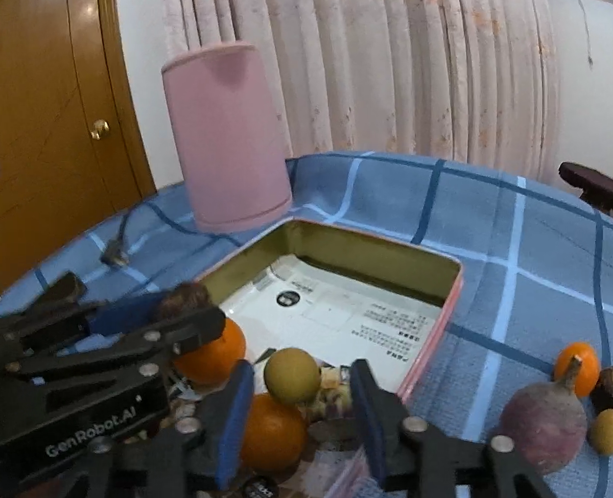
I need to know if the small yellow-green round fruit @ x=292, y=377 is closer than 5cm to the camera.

No.

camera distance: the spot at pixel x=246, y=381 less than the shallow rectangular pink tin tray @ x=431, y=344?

Yes.

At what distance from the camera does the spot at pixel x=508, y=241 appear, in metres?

0.258m.

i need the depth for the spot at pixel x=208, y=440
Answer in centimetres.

6.4cm.

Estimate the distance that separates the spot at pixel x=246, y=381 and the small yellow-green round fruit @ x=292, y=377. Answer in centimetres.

1.9cm.

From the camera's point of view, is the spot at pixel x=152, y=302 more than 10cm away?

Yes.

